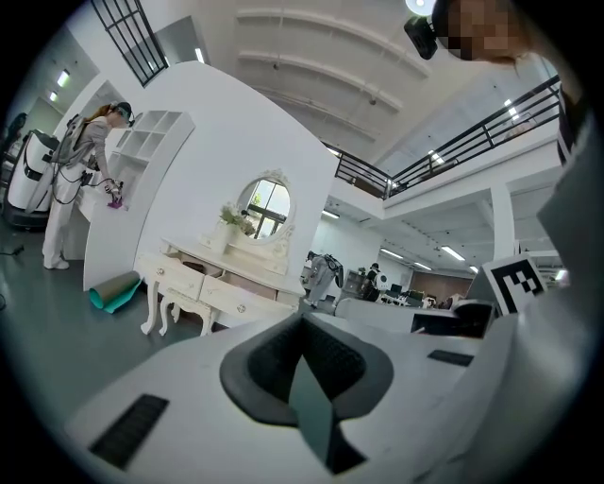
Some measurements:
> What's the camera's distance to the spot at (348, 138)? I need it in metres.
about 4.56 meters
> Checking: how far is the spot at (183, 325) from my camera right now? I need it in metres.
about 0.90 meters
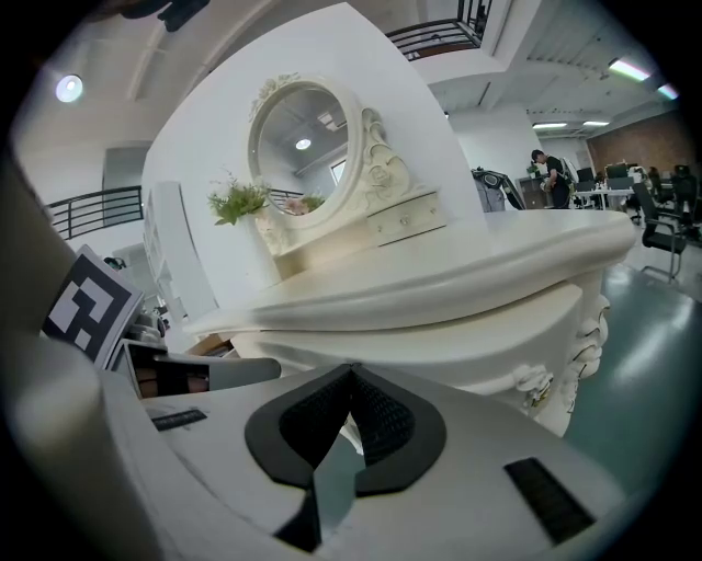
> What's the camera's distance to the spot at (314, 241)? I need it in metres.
about 0.47 meters
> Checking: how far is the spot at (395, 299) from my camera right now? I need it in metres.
about 0.10 meters
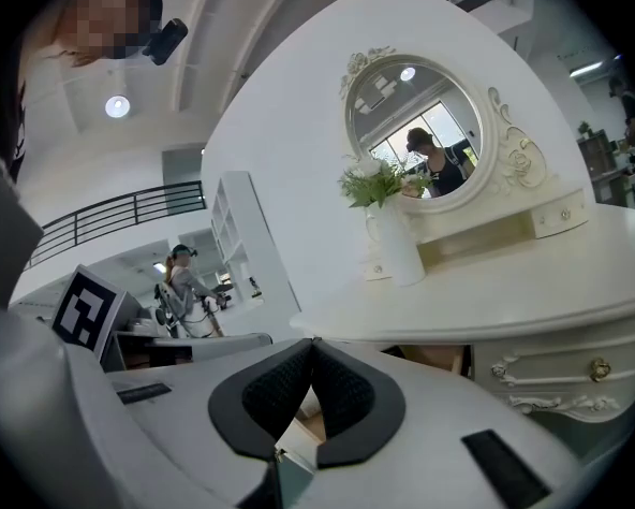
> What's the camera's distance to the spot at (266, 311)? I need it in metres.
about 1.13 meters
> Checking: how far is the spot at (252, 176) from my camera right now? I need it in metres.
about 1.27 meters
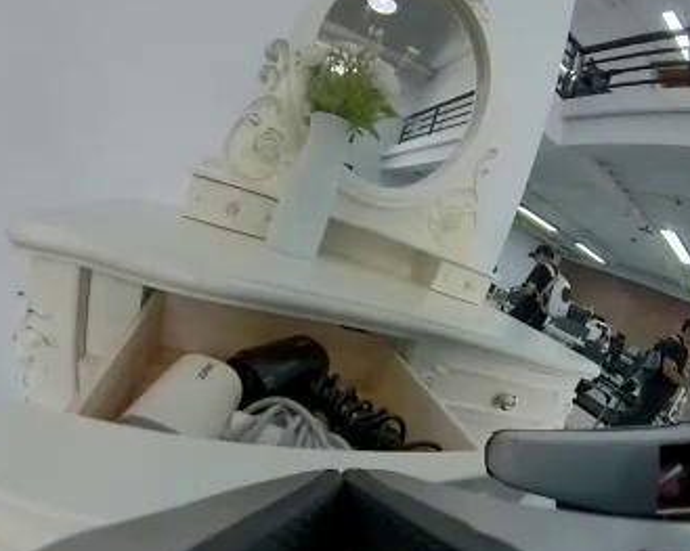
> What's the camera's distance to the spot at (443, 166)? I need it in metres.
about 0.78 meters
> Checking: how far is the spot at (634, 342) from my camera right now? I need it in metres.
about 4.51 meters
